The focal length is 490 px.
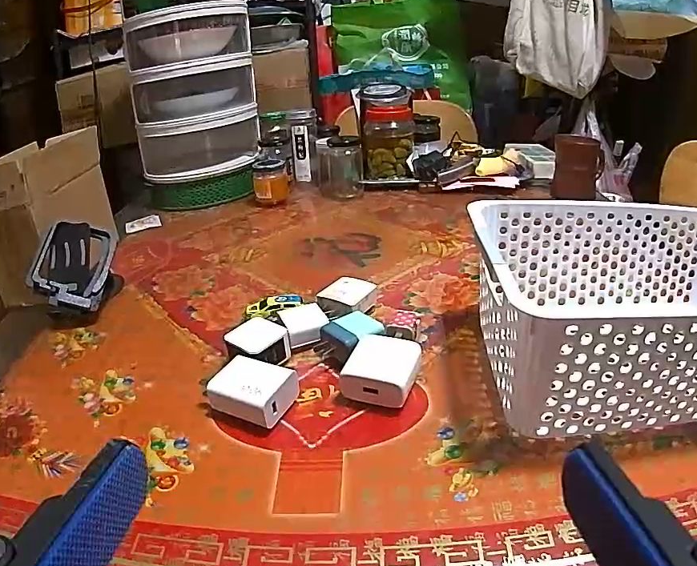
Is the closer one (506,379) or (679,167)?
(506,379)

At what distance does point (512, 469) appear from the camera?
32.7cm

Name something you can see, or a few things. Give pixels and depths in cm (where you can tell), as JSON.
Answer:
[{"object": "white perforated plastic basket", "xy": [642, 342], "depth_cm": 27.7}, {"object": "red floral glass-topped table", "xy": [288, 502]}]

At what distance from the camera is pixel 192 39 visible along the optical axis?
2.592ft

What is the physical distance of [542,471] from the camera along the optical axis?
0.32 m

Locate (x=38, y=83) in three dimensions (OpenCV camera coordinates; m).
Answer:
(-0.907, -0.592, 1.152)

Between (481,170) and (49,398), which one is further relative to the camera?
(481,170)

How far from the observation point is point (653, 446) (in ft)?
1.06

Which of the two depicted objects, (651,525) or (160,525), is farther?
(160,525)

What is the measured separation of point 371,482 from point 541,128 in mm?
1197

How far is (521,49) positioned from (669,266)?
790 mm

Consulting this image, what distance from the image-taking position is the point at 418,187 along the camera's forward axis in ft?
2.96

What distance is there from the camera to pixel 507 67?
4.555ft

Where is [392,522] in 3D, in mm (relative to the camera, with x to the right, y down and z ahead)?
(29, 157, 297)

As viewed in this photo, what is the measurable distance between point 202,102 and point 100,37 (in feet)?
2.31

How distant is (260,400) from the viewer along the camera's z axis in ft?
1.20

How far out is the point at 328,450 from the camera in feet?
1.18

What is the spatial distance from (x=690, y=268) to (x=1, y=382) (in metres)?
0.78
